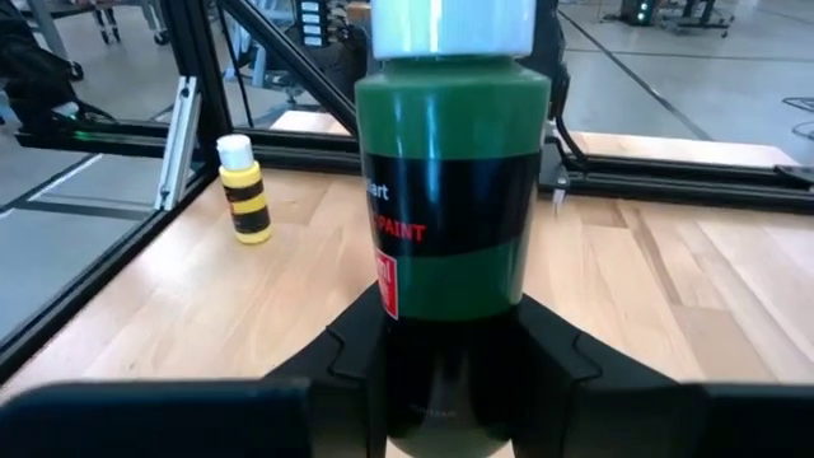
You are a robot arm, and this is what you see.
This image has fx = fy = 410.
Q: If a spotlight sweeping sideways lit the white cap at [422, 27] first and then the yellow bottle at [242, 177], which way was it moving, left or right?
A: left
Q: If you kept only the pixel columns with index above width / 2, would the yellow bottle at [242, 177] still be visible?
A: no
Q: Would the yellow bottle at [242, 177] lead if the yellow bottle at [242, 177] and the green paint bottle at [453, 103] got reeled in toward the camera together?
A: no
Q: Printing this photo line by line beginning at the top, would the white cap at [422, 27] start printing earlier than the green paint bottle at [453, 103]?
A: yes
